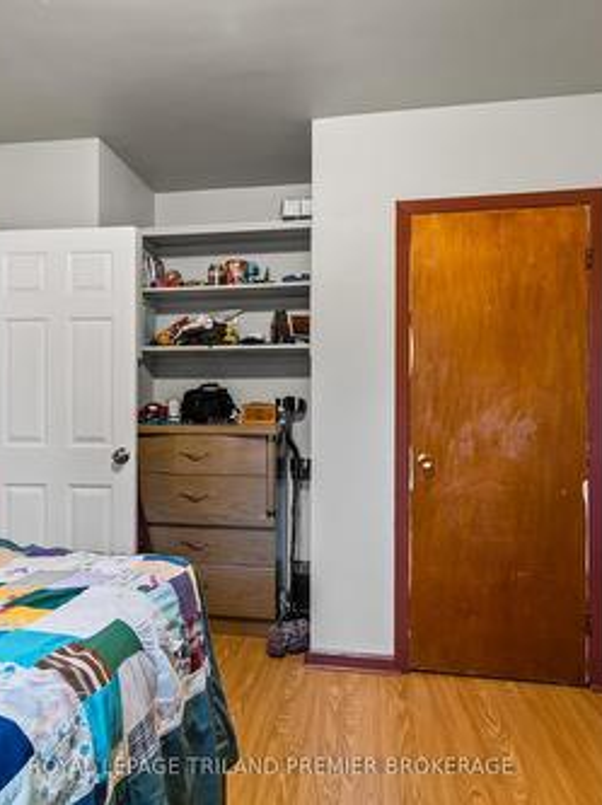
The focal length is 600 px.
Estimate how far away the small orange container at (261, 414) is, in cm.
318.9
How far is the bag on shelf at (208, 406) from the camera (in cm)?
328.9
